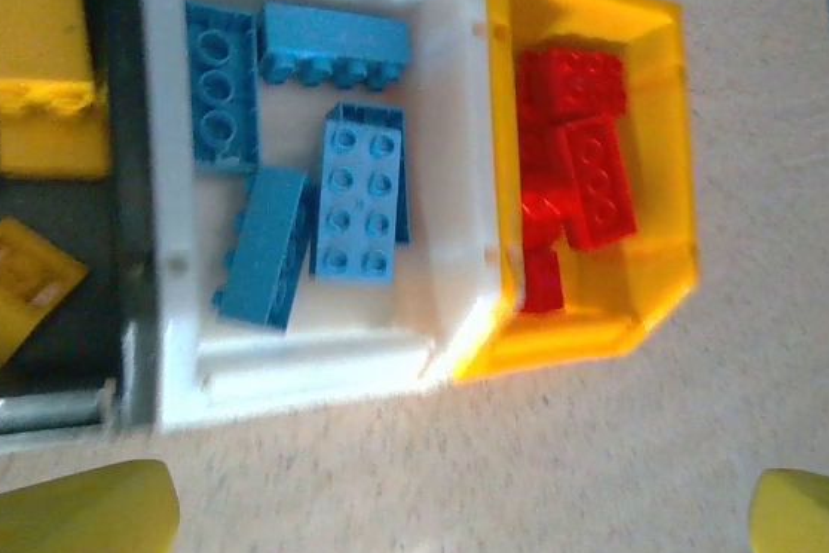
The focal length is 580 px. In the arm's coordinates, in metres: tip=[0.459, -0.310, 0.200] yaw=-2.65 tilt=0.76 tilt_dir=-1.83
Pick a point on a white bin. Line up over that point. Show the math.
White bin: at (312, 376)
Where the gripper would land: (254, 394)
Offset right in the image ≈ 0.022 m
Offset up in the image ≈ 0.005 m
Image right, in the arm's axes = (cos(yaw), sin(yaw)) = (cos(-2.65), sin(-2.65)) = (-0.882, -0.472)
Image up, in the arm's axes = (-sin(yaw), cos(yaw)) = (0.472, -0.882)
Move = offset right × image right + offset up × image up = 0.022 × (-0.882, -0.472) + 0.005 × (0.472, -0.882) = (-0.017, -0.015) m
Target = tip + move = (0.459, -0.310) + (-0.017, -0.015) = (0.442, -0.325) m
Distance to move = √((-0.017)² + (-0.015)²) = 0.023 m
Lined up before moving (within 0.02 m)? 0.023 ≥ 0.02, so no
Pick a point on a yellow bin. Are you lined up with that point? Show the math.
Yellow bin: at (664, 152)
Where the gripper would land: (254, 394)
Offset right in the image ≈ 0.192 m
Offset up in the image ≈ 0.111 m
Image right, in the arm's axes = (cos(yaw), sin(yaw)) = (cos(-2.65), sin(-2.65)) = (-0.882, -0.472)
Image up, in the arm's axes = (-sin(yaw), cos(yaw)) = (0.472, -0.882)
Move = offset right × image right + offset up × image up = 0.192 × (-0.882, -0.472) + 0.111 × (0.472, -0.882) = (-0.117, -0.189) m
Target = tip + move = (0.459, -0.310) + (-0.117, -0.189) = (0.342, -0.499) m
Distance to move = √((-0.117)² + (-0.189)²) = 0.222 m
Lined up (within 0.02 m)? 0.222 ≥ 0.02, so no
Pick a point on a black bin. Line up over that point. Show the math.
Black bin: at (82, 219)
Where the gripper would land: (254, 394)
Offset right in the image ≈ -0.058 m
Offset up in the image ≈ 0.066 m
Image right, in the arm's axes = (cos(yaw), sin(yaw)) = (cos(-2.65), sin(-2.65)) = (-0.882, -0.472)
Image up, in the arm's axes = (-sin(yaw), cos(yaw)) = (0.472, -0.882)
Move = offset right × image right + offset up × image up = -0.058 × (-0.882, -0.472) + 0.066 × (0.472, -0.882) = (0.082, -0.031) m
Target = tip + move = (0.459, -0.310) + (0.082, -0.031) = (0.541, -0.341) m
Distance to move = √(0.082² + (-0.031)²) = 0.088 m
Lined up before moving (within 0.02 m)? 0.088 ≥ 0.02, so no
